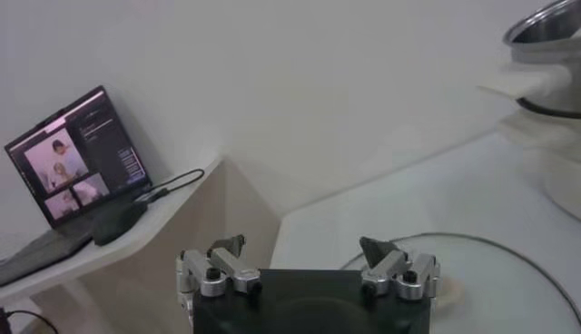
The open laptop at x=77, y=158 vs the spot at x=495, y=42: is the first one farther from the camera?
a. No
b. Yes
b
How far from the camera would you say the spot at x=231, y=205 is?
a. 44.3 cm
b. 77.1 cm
b
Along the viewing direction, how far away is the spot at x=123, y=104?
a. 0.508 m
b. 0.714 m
b
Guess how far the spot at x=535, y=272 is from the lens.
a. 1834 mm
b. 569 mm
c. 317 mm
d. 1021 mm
c
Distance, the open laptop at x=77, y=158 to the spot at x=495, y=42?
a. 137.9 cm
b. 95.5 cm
b
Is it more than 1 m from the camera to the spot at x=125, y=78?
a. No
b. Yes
a
